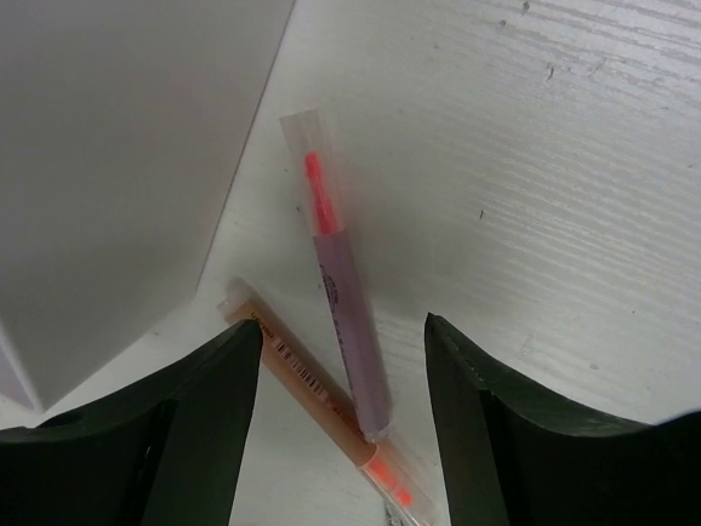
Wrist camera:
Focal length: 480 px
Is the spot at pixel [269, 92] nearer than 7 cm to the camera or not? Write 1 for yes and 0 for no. 0
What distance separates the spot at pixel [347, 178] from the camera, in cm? Somewhere near 15.6 cm.
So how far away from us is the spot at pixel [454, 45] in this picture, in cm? About 13.6 cm from the camera.
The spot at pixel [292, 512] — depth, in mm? Somewhere near 209 mm.
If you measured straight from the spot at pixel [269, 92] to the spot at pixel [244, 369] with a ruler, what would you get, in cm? I get 8.6 cm.
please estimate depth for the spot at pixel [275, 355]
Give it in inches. Approximately 6.9 in.
